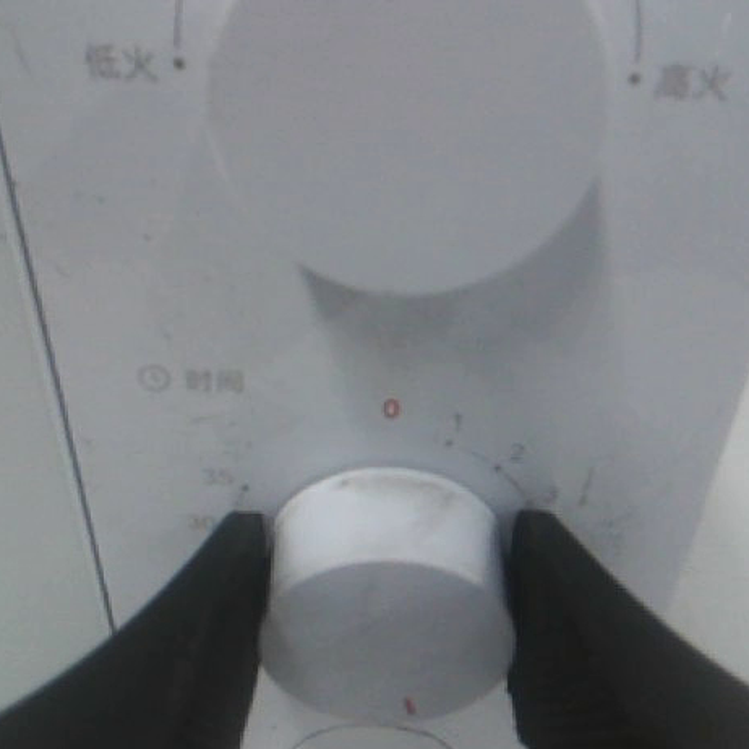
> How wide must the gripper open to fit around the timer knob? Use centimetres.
Roughly 3.2 cm
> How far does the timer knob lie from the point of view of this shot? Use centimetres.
Roughly 10.9 cm
